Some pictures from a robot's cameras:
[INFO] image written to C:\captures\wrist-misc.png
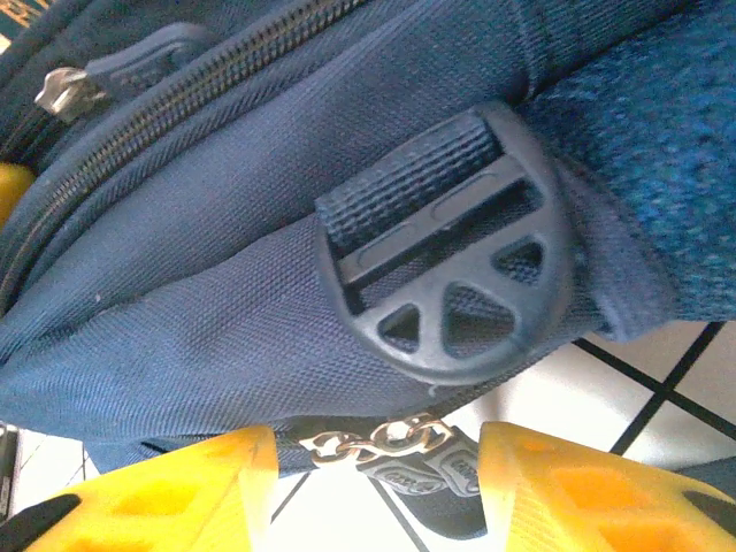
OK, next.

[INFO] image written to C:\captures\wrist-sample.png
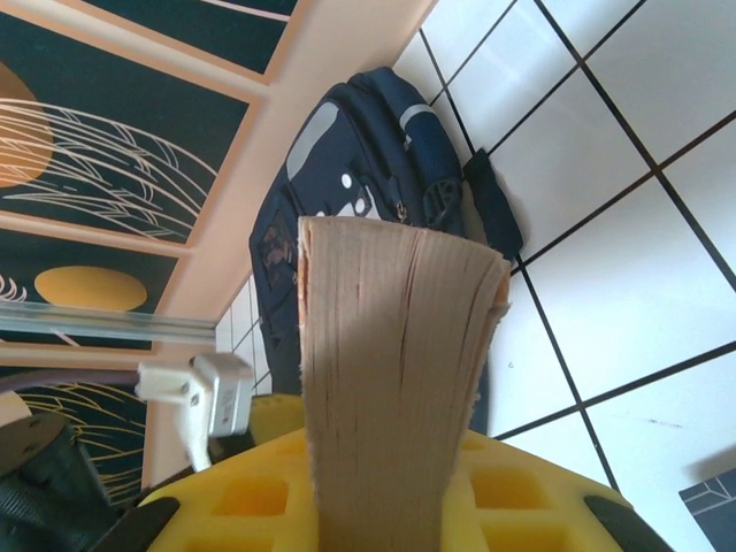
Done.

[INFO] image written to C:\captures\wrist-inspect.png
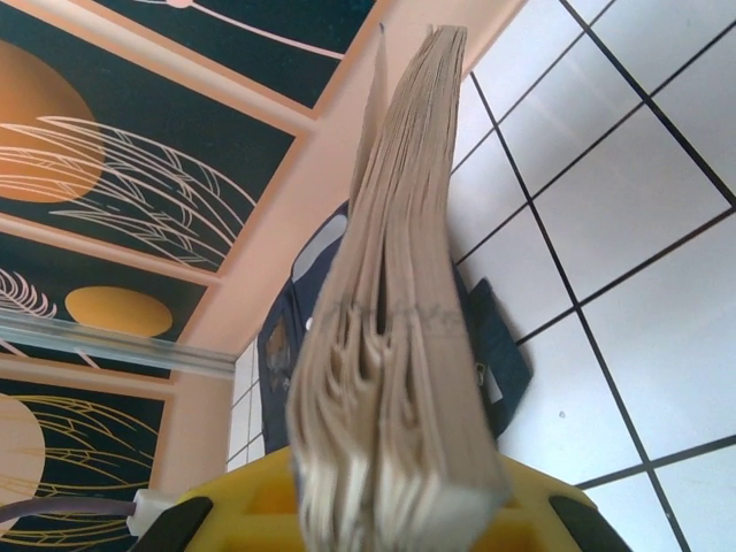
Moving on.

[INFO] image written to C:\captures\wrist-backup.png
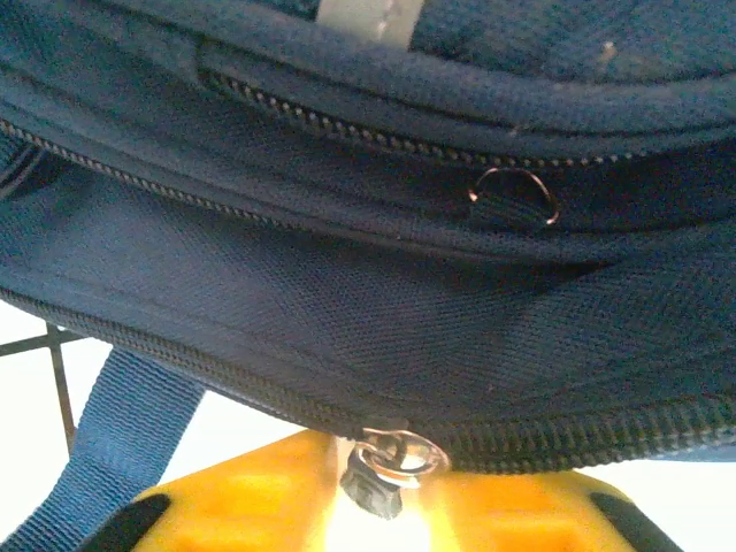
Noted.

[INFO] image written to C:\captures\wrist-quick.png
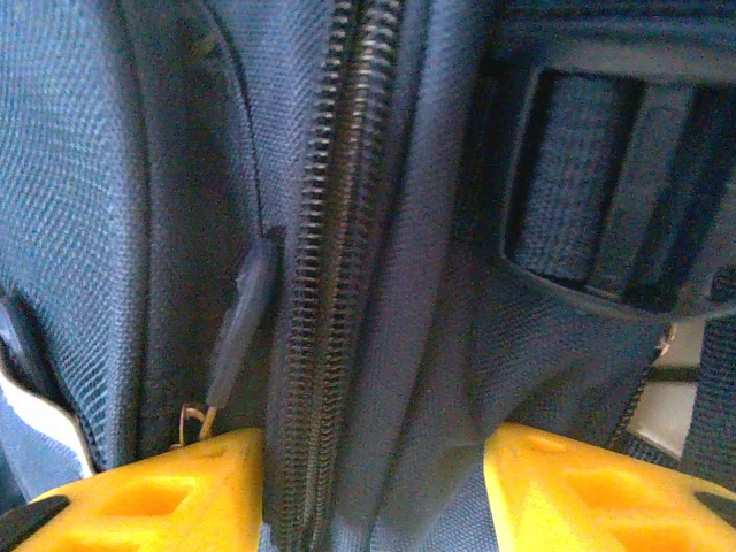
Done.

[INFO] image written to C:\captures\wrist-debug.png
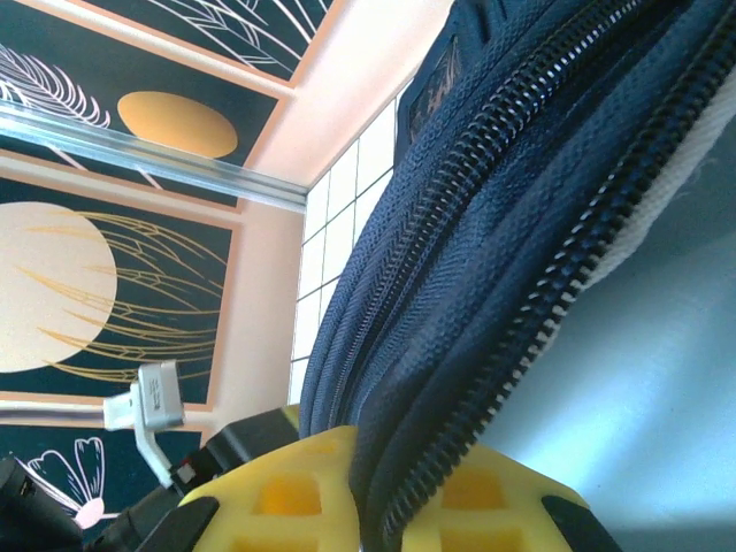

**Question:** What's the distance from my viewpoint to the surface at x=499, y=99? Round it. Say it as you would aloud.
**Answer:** Eight centimetres.

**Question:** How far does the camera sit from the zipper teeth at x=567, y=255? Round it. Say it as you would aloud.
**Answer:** Six centimetres.

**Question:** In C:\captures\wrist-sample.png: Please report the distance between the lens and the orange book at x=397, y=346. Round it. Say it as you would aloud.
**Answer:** Six centimetres.

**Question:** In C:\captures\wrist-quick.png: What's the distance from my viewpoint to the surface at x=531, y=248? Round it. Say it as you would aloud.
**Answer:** Seven centimetres.

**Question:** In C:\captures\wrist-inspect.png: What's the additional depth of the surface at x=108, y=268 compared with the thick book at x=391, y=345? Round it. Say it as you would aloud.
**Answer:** Sixty-seven centimetres.

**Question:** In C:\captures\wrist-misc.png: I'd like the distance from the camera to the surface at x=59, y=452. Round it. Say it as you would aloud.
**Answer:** Forty-two centimetres.

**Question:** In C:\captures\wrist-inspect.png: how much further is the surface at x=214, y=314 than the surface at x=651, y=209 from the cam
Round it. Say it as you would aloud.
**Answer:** Fifty-eight centimetres.

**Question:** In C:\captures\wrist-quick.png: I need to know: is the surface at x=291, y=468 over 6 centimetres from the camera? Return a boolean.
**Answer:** True

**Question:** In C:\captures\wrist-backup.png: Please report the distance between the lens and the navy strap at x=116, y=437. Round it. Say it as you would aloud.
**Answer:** Eleven centimetres.

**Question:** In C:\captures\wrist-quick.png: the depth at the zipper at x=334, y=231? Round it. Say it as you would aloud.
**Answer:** Seven centimetres.

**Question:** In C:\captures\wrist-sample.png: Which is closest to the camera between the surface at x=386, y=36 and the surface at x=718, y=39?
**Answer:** The surface at x=718, y=39.

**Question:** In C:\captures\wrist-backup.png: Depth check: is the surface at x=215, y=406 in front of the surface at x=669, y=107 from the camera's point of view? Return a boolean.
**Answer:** False

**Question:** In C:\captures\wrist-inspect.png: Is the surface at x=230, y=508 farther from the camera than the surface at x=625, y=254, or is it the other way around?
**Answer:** The surface at x=625, y=254.

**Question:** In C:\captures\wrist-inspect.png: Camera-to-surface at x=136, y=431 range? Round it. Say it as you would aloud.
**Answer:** Eighty-three centimetres.

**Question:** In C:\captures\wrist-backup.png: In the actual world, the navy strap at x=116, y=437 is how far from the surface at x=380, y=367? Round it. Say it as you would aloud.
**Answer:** Eight centimetres.

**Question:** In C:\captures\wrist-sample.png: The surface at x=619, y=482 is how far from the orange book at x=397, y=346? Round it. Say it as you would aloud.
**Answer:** Twenty-five centimetres.

